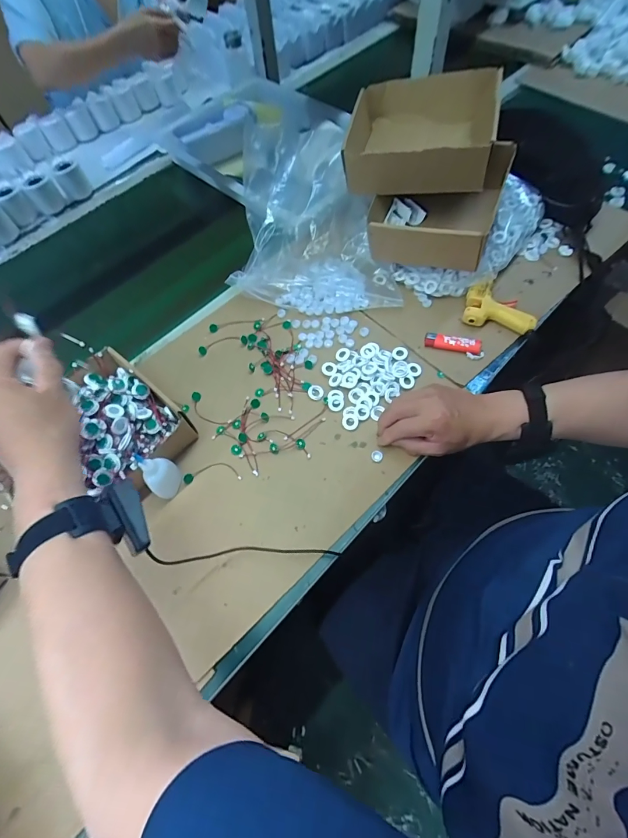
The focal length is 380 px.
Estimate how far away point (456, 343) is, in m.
0.57
